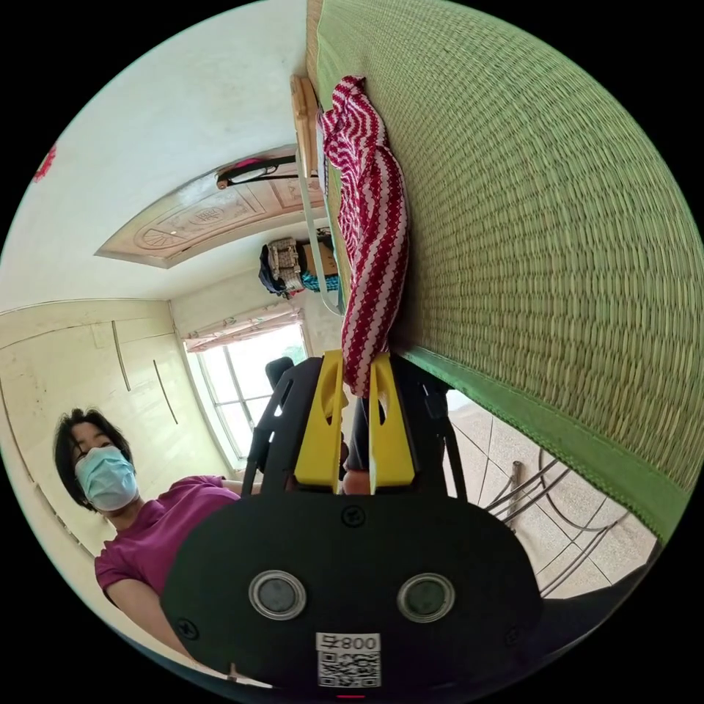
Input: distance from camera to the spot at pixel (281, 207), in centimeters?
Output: The spot at pixel (281, 207) sits about 135.0 centimeters away.
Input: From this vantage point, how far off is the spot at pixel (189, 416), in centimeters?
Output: Estimated at 247.0 centimeters.
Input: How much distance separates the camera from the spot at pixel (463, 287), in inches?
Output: I'd estimate 4.0 inches.
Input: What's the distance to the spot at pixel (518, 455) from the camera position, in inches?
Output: That's 23.8 inches.
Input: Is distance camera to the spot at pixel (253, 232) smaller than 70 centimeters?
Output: no
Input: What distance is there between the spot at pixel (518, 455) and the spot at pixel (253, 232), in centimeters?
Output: The distance is about 232.1 centimeters.
